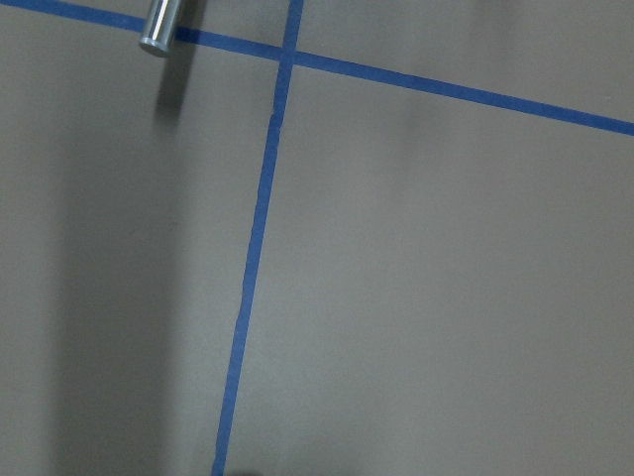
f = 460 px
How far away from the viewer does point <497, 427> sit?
0.393 m
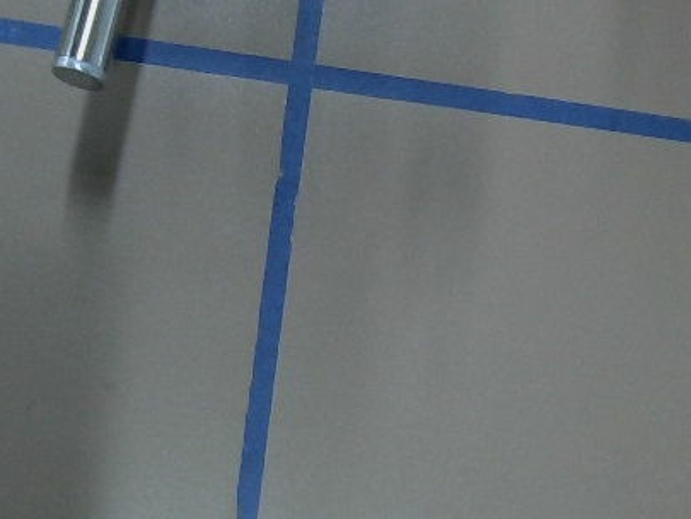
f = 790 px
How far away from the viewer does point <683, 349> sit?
0.357 m
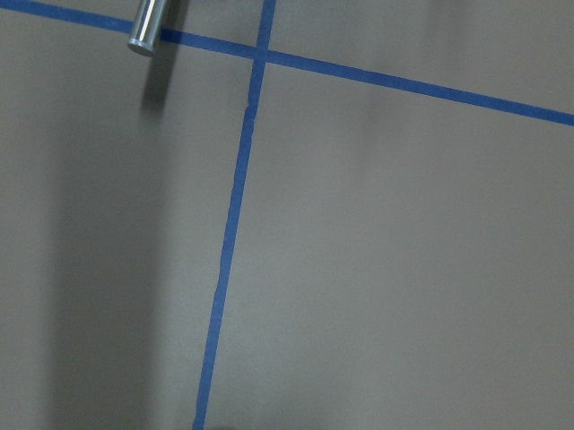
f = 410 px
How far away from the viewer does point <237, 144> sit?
0.350 m
